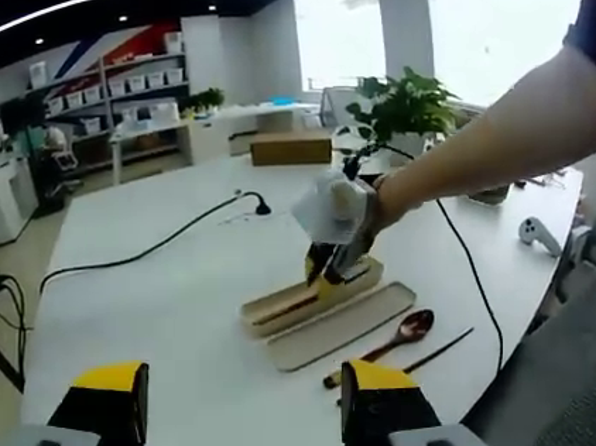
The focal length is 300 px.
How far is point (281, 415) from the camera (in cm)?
27.3
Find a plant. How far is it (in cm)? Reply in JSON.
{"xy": [411, 103], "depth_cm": 88.7}
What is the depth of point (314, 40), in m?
3.887
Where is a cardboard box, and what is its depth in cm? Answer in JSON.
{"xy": [295, 147], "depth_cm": 106.2}
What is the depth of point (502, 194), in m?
0.651
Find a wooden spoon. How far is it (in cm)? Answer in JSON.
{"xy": [417, 323], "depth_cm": 34.7}
